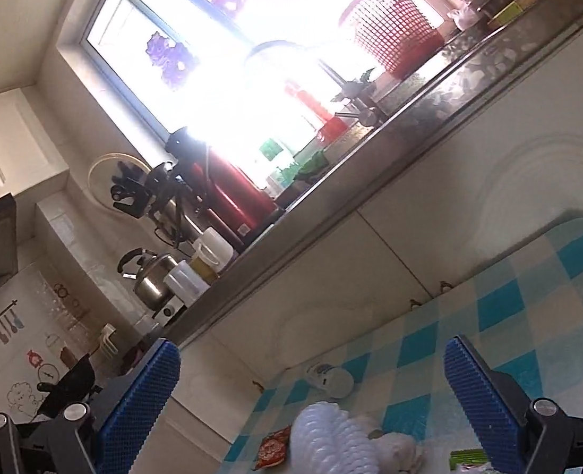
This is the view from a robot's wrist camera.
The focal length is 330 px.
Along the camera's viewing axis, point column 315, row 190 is 0.40 metres out.
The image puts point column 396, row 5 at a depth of 0.62 metres.
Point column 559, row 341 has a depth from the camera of 0.19 metres.
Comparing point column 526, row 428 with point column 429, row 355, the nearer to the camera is point column 526, row 428.
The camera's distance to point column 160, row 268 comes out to 1.03 metres.
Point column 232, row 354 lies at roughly 0.64 metres from the camera.
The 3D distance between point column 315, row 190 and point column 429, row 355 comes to 0.24 metres.
